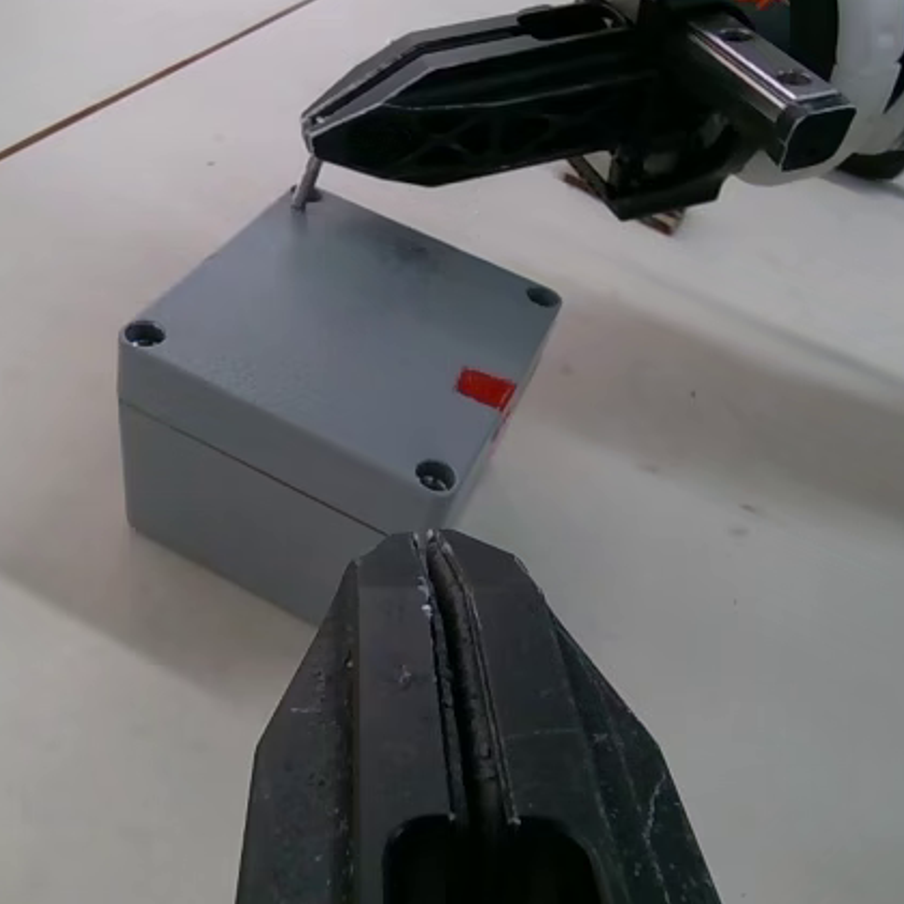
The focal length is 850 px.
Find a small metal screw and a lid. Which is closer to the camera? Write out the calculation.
Small metal screw: at (304, 181), depth: about 19.9 cm
Lid: at (343, 354), depth: about 17.2 cm
Depths: 17.2 < 19.9
Closer to the camera: lid
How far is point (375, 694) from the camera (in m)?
0.066
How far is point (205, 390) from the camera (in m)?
0.162
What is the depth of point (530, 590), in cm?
7.8
